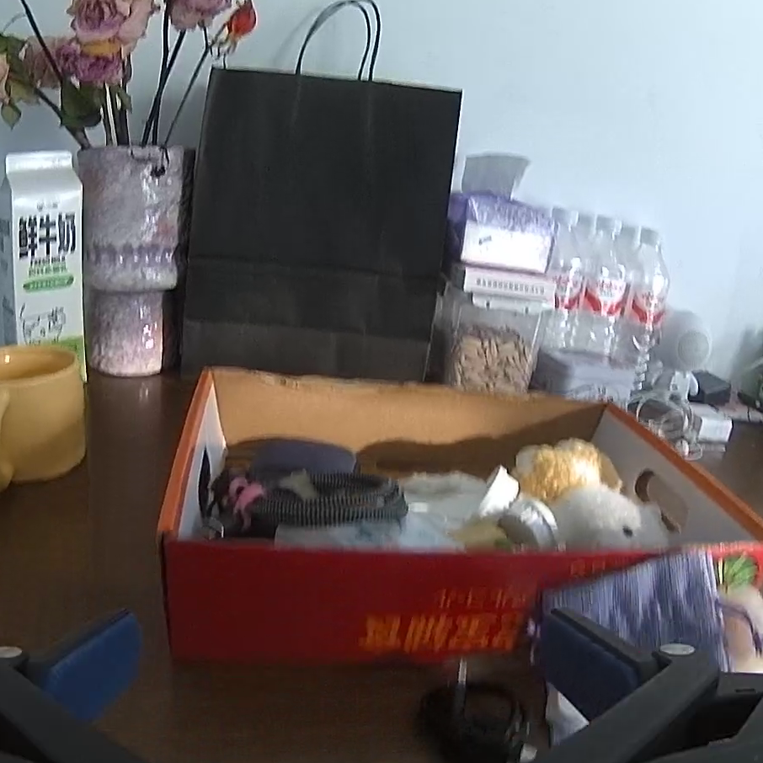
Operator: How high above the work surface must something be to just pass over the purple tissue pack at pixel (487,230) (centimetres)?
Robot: Roughly 21.8 centimeters.
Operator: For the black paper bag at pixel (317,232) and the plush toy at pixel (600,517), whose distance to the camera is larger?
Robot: The black paper bag.
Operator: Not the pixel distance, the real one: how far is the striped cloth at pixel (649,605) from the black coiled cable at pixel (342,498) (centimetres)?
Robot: Roughly 16.4 centimeters.
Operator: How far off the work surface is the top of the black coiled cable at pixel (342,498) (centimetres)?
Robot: Roughly 6.0 centimeters.
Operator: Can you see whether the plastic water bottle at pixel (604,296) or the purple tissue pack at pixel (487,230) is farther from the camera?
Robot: The plastic water bottle.
